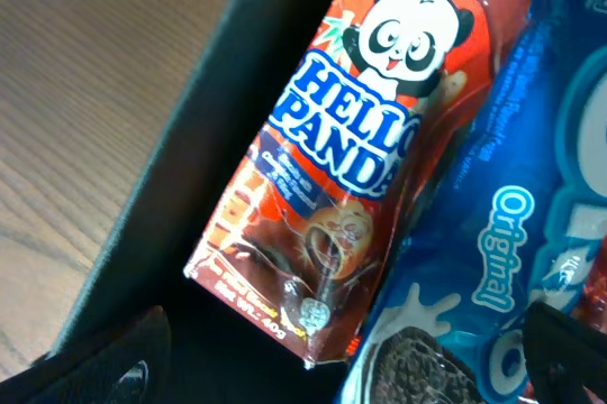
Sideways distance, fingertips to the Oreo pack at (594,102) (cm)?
5.3 to the right
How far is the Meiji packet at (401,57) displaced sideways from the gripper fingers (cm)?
1.6 to the right
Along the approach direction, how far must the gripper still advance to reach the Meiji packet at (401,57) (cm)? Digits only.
3.3
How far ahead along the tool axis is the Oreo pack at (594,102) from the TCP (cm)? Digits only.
0.6
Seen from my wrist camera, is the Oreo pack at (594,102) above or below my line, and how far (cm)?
5.8 up
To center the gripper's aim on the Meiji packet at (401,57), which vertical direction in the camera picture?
up
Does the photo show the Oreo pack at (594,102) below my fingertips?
no
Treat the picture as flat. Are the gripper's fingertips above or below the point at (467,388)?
above
